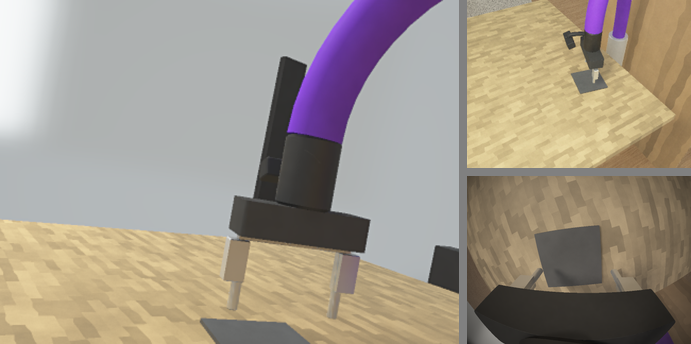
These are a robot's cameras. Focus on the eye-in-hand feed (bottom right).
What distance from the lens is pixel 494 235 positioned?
167 millimetres

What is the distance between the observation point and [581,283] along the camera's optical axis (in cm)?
19.7

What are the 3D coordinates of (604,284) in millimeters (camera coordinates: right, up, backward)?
(53, -49, -203)

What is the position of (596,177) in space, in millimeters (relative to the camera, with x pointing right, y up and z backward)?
(26, 132, -127)

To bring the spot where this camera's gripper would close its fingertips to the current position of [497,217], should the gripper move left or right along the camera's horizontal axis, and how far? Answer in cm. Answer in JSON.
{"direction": "left", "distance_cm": 16.4}

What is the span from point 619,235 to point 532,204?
158mm

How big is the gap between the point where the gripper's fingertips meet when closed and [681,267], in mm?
286

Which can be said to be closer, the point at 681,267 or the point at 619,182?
the point at 619,182

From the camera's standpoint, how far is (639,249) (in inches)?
6.77

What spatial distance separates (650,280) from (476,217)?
1.466 ft

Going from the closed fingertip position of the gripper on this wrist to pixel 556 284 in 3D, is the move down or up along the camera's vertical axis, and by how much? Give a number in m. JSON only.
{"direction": "down", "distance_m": 0.032}

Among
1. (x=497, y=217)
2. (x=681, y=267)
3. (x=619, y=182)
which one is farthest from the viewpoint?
(x=681, y=267)

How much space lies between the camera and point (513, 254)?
18.3cm

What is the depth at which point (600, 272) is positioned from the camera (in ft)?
0.61

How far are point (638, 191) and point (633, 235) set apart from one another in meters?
0.08

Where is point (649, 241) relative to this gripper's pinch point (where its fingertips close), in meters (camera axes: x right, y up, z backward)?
(0.139, 0.052, -0.014)

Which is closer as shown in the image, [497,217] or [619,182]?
[619,182]

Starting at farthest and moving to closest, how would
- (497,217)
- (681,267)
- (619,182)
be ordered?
1. (681,267)
2. (497,217)
3. (619,182)

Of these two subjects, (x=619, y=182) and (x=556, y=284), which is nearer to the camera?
(x=619, y=182)

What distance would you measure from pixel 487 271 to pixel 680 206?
50.6 cm

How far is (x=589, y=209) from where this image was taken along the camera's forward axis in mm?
150

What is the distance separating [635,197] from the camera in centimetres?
13.6

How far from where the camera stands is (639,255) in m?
0.18

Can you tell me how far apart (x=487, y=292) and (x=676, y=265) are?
2718 mm

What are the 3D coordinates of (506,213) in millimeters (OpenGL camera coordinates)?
(-140, 88, -151)

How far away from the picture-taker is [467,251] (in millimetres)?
1190

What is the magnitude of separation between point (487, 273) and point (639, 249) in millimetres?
377
